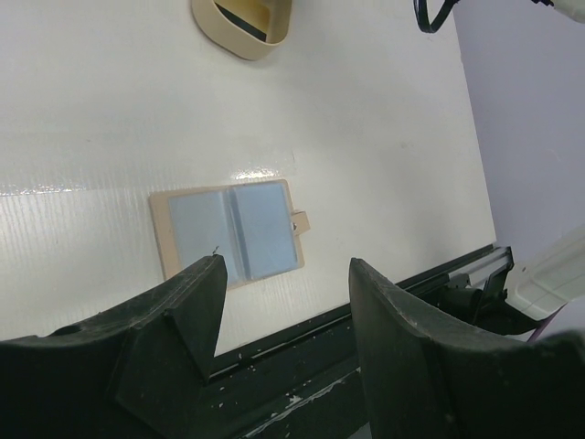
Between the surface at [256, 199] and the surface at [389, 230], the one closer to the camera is the surface at [256, 199].
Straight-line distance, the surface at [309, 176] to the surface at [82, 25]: 27 cm.
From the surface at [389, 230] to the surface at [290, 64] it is 27 cm.
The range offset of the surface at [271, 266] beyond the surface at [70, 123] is 9 cm.
